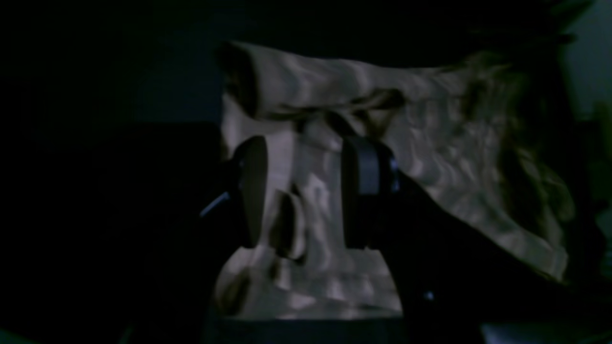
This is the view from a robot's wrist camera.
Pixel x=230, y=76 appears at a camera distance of 8.0 in.
